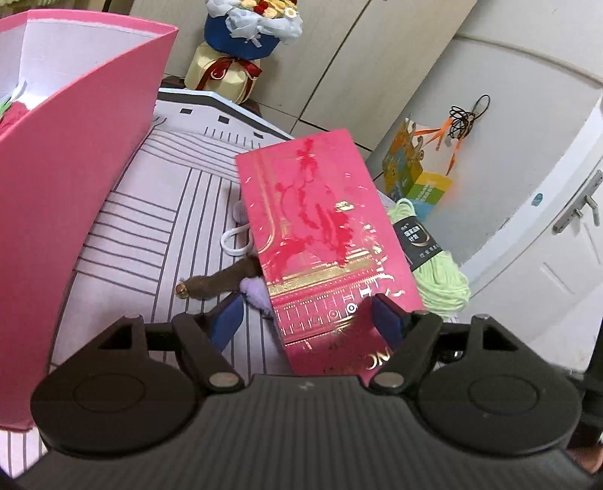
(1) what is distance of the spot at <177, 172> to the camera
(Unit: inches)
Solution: 8.9 in.
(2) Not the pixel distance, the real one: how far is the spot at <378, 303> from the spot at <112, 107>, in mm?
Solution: 179 mm.
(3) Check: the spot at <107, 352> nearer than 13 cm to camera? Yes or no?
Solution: Yes.
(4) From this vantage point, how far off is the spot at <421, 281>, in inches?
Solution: 8.0 in.
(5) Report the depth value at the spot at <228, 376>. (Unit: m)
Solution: 0.061 m.
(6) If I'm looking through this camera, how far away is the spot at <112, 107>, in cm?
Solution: 11.8 cm.
